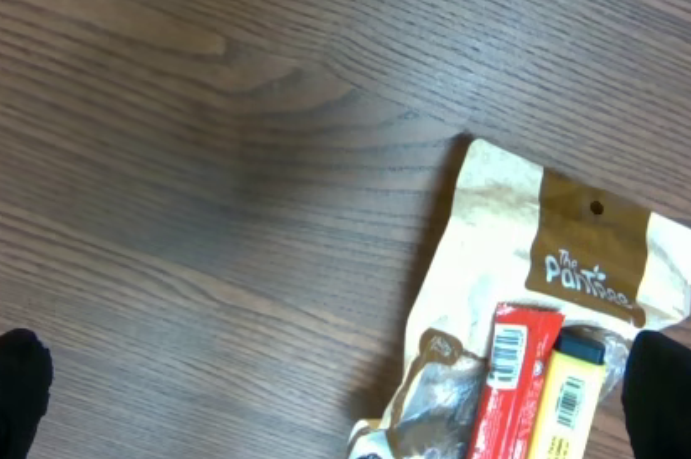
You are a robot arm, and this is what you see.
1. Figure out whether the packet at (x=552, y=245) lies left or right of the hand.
Right.
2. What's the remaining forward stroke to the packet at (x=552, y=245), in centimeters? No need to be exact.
About 15 cm.
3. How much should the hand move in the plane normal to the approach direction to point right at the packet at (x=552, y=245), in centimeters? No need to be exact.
11 cm to the right and 8 cm down.
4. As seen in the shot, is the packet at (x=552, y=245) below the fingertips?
No.
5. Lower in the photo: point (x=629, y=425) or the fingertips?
Point (x=629, y=425).
